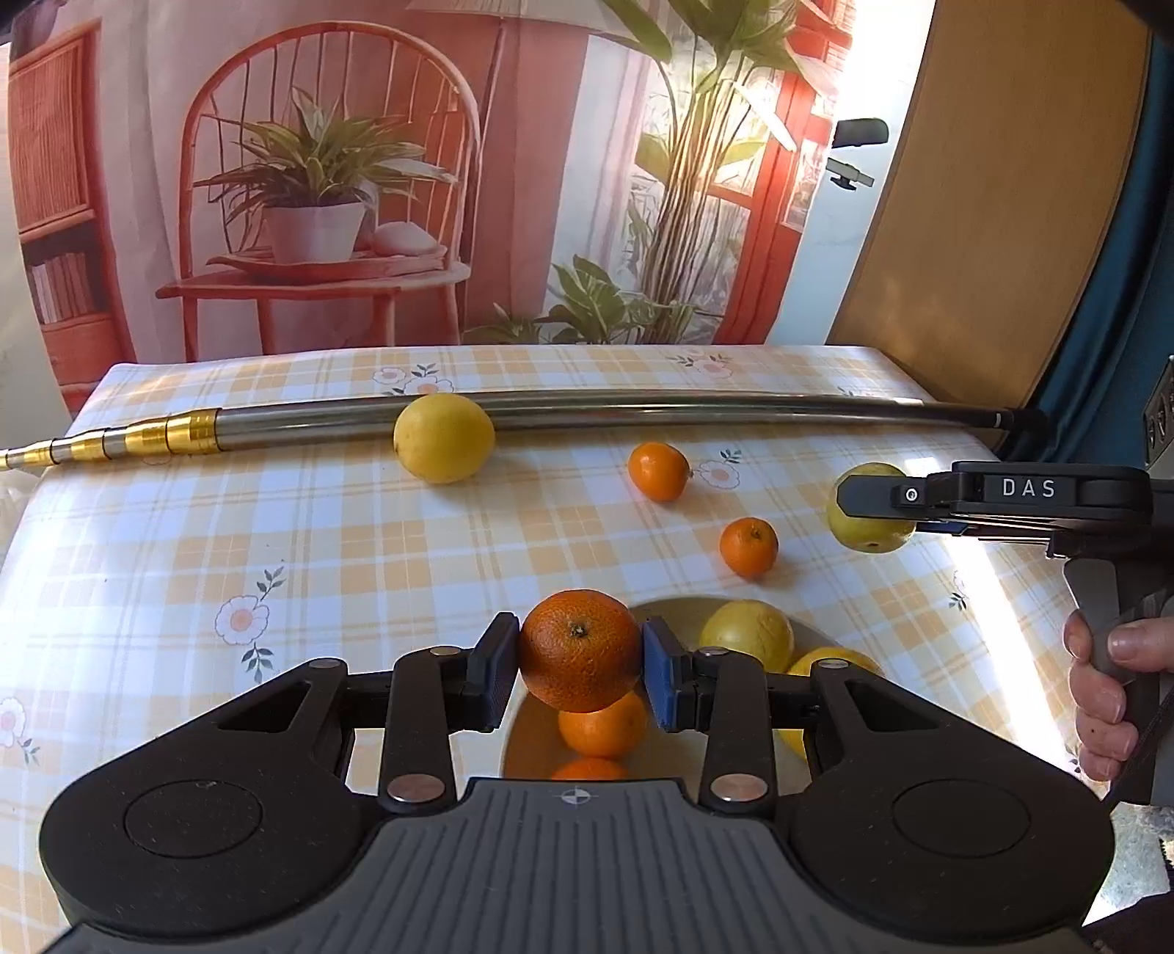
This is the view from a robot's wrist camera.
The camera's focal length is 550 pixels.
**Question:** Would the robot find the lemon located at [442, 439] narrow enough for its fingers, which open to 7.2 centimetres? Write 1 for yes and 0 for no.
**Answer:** 1

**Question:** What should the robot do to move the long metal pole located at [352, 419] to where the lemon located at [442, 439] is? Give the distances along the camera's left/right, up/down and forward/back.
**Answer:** right: 7.1 centimetres, down: 1.8 centimetres and back: 3.3 centimetres

